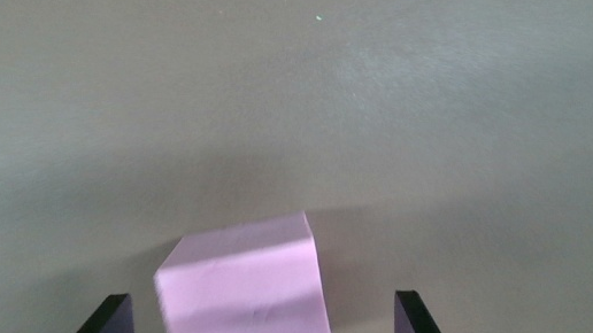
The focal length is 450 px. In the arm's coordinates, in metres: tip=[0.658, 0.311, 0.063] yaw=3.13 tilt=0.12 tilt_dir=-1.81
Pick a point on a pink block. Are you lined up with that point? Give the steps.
Pink block: at (251, 326)
Going straight down, the gripper lands at: (264, 291)
Gap right in the image ≈ -0.005 m
Gap up in the image ≈ -0.014 m
Image right, in the arm's axes = (cos(yaw), sin(yaw)) = (cos(3.13), sin(3.13)) = (-1.000, 0.012)
Image up, in the arm's axes = (-sin(yaw), cos(yaw)) = (-0.012, -1.000)
Move = gap right × image right + gap up × image up = -0.005 × (-1.000, 0.012) + (-0.014) × (-0.012, -1.000) = (0.005, 0.014) m
New position = tip + move = (0.658, 0.311) + (0.005, 0.014) = (0.663, 0.325) m
Distance to move = √(0.005² + 0.014²) = 0.015 m
Lined up (within 0.02 m)? 0.015 < 0.02, so yes
